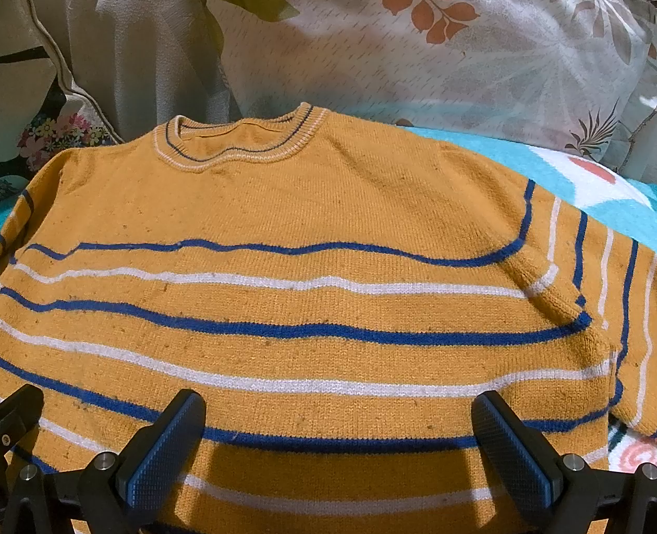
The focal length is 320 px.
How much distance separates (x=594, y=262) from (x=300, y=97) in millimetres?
249

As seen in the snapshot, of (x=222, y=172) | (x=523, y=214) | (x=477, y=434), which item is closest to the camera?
(x=477, y=434)

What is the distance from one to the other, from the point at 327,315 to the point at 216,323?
0.044 metres

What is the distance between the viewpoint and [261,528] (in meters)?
0.071

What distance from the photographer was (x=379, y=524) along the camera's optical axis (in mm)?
72

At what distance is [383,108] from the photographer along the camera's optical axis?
0.792 feet

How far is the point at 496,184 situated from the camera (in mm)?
173

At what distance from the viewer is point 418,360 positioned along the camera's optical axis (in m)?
0.108

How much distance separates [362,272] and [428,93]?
184mm

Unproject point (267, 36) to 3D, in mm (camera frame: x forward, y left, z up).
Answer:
(196, 47, 178)

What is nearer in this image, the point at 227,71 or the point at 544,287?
the point at 544,287

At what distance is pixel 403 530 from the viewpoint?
0.229ft

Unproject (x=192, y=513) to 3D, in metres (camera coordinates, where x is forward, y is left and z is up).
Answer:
(0.072, 0.044, -0.076)

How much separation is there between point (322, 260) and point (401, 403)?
68 millimetres

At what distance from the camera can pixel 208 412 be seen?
0.321 ft

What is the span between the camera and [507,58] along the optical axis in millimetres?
185

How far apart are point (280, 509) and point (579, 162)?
1.143 ft

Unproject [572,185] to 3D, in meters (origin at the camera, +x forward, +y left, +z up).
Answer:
(0.201, -0.198, 0.073)

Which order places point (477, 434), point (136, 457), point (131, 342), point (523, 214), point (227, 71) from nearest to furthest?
point (136, 457)
point (477, 434)
point (131, 342)
point (523, 214)
point (227, 71)

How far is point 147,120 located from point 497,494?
1.357 ft

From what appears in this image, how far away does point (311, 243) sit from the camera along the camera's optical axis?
0.147m

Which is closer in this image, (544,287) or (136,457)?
(136,457)

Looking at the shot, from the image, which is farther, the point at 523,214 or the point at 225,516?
the point at 523,214
